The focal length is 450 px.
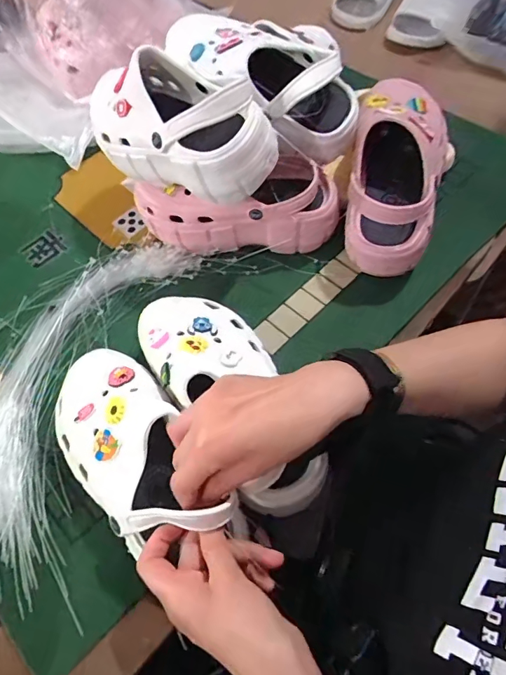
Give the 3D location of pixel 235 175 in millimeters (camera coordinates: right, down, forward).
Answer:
(-17, -160, 442)

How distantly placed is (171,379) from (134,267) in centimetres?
21.9

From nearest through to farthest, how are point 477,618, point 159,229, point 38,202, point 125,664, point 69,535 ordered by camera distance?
point 477,618
point 125,664
point 69,535
point 159,229
point 38,202

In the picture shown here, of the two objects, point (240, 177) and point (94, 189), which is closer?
point (240, 177)

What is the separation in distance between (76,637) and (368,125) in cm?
59.5

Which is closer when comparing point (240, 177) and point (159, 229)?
point (240, 177)

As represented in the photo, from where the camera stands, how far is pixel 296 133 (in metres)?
0.516

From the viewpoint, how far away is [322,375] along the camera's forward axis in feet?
1.059

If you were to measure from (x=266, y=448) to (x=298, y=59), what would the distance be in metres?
0.455

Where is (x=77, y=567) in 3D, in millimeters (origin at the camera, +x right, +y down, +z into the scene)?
(-162, 213, 414)

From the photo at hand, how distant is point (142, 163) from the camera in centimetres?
50.0

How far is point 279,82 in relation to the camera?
501 mm

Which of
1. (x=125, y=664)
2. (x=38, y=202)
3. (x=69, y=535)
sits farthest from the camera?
(x=38, y=202)

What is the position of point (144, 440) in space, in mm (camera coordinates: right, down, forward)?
(-90, 86, 372)

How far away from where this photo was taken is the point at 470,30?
0.729 metres

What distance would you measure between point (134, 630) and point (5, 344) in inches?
13.84

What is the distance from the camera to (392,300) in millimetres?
540

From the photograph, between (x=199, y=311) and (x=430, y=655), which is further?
(x=199, y=311)

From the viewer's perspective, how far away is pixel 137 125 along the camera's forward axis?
46.8 cm

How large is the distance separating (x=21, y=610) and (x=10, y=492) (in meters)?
0.108

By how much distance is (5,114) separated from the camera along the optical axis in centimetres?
72.5

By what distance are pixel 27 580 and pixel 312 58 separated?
0.619 metres

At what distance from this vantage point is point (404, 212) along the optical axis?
0.463m
